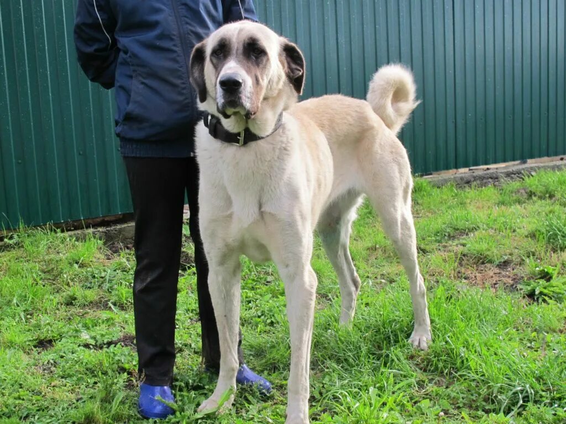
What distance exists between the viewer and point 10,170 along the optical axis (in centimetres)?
507

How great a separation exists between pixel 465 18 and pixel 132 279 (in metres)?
5.41

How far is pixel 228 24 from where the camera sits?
2758 mm

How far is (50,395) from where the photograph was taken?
2898mm

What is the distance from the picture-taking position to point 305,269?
2.64 m

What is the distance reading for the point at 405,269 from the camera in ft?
11.6

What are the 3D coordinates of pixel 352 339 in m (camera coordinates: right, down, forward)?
(0.36, 0.67, 3.19)

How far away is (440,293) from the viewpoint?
3592mm

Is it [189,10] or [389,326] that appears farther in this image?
[389,326]

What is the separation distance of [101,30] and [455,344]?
2.28 metres

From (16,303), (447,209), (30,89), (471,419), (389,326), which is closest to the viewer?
(471,419)

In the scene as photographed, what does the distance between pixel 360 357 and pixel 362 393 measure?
40 centimetres

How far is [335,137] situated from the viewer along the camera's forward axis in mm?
3357

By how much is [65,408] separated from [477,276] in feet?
9.32

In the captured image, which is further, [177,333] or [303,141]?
[177,333]

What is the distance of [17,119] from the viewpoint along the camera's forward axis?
5074mm

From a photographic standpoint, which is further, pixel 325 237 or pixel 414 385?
pixel 325 237

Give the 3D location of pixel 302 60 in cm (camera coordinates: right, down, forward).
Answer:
(9, -70, 281)

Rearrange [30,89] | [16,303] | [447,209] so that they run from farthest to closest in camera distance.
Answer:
[447,209], [30,89], [16,303]

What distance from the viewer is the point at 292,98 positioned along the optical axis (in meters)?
2.80

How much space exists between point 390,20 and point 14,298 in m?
5.11

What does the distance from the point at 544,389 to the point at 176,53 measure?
2.18 m

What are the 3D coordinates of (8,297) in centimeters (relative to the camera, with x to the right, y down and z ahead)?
(-185, 58, 410)
